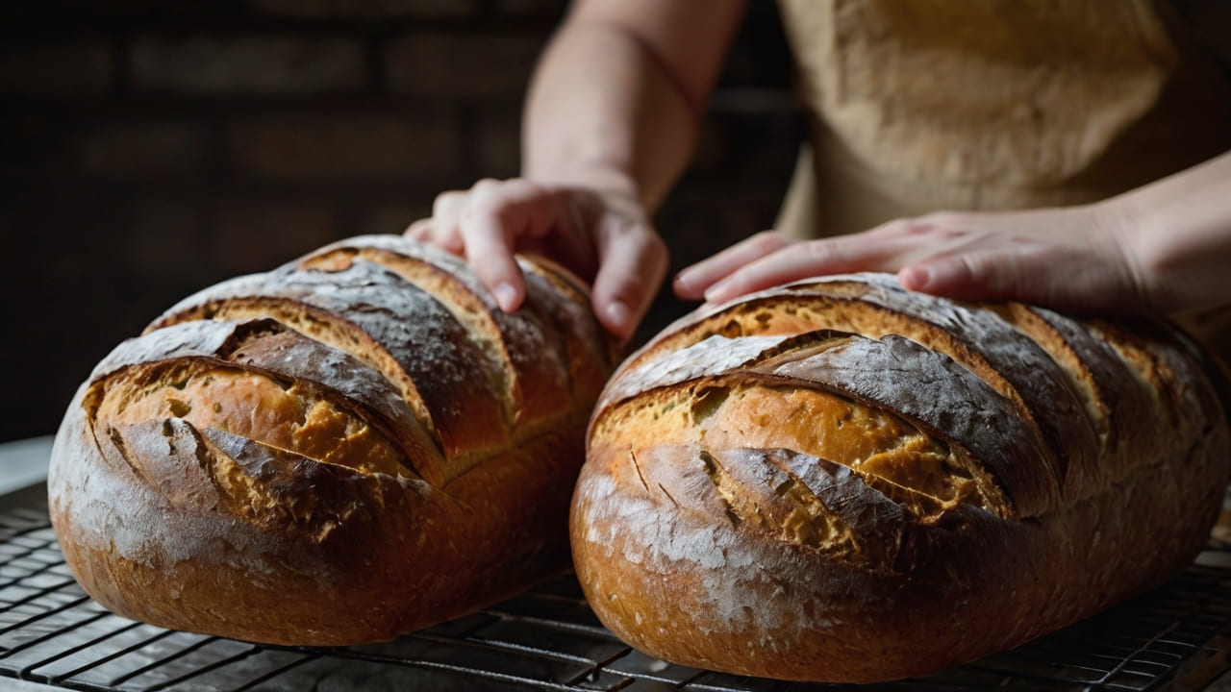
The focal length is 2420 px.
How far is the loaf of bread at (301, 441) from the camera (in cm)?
86.1
